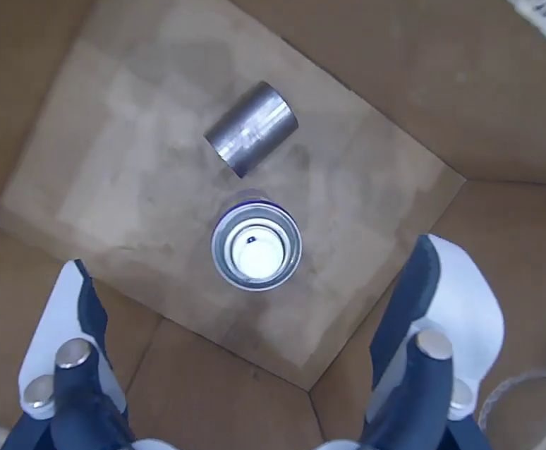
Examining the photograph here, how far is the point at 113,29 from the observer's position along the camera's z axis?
0.730ft

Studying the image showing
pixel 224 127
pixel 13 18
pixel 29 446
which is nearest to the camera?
pixel 29 446

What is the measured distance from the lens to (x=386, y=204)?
0.896 ft

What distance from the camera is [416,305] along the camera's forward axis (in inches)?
3.35

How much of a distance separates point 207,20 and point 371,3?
0.129 m

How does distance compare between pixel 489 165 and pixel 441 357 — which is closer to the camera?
pixel 441 357

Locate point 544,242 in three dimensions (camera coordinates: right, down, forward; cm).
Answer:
(14.9, 1.0, 18.7)

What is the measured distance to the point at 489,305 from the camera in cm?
8.5

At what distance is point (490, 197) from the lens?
24.2 centimetres

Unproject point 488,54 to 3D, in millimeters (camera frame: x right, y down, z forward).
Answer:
(85, -67, 132)

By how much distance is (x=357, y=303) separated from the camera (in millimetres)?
288

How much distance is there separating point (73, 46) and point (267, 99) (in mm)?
137

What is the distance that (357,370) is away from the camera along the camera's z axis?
264 millimetres

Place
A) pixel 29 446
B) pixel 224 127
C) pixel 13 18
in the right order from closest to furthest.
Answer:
pixel 29 446 → pixel 13 18 → pixel 224 127

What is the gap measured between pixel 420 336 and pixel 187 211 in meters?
0.206

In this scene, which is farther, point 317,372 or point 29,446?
point 317,372

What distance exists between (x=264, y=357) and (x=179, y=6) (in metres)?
0.273

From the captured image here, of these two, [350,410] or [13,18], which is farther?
[350,410]

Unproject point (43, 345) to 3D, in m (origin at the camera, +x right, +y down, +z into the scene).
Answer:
(-0.061, 0.032, 0.087)

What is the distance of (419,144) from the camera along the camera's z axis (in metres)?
0.265

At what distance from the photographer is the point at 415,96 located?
201mm

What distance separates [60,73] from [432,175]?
0.284 meters

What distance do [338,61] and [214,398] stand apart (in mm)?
237
